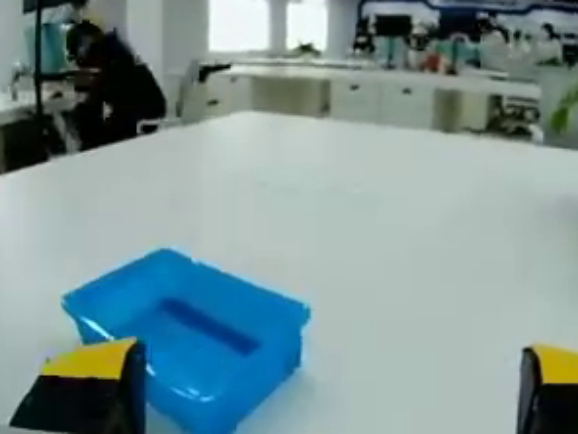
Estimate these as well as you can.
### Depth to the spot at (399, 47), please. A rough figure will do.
It's 4.8 m away.

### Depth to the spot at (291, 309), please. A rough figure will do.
It's 0.3 m away.

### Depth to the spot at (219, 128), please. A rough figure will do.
It's 1.2 m away.

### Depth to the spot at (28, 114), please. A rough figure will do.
It's 1.8 m away.

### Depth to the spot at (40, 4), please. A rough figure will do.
It's 1.4 m away.

